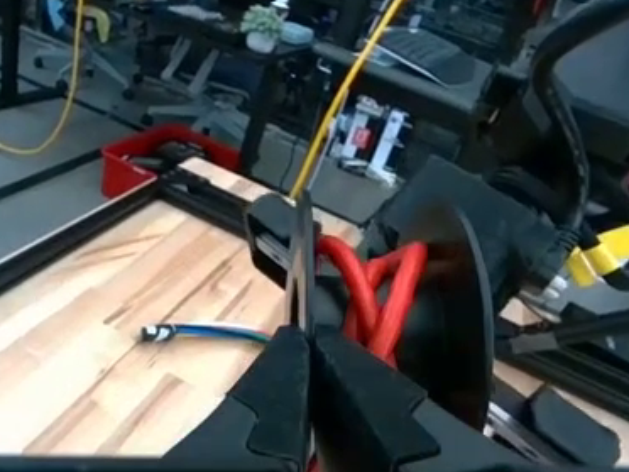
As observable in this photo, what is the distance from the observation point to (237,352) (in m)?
0.565

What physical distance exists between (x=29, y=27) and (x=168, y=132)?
6.734ft

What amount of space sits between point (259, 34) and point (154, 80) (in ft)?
5.605

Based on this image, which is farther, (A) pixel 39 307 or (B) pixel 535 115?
(A) pixel 39 307

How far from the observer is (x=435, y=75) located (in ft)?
3.653

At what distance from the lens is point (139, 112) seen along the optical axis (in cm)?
333.9

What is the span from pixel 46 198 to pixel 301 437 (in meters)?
2.504

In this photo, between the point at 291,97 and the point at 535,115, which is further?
the point at 291,97

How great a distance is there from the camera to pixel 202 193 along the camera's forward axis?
32.17 inches

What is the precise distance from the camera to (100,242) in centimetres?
64.9

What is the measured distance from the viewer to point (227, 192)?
0.848 meters

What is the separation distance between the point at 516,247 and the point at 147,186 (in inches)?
26.06

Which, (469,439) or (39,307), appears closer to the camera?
(469,439)

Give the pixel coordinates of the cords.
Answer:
[372,288]

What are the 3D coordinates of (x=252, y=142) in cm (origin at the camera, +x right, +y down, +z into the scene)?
(-29.9, -43.8, 259.0)

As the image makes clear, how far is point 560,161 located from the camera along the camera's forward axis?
0.235 m

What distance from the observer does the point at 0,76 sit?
9.848 feet

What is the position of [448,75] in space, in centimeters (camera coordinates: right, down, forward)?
(26.3, -32.0, 114.8)
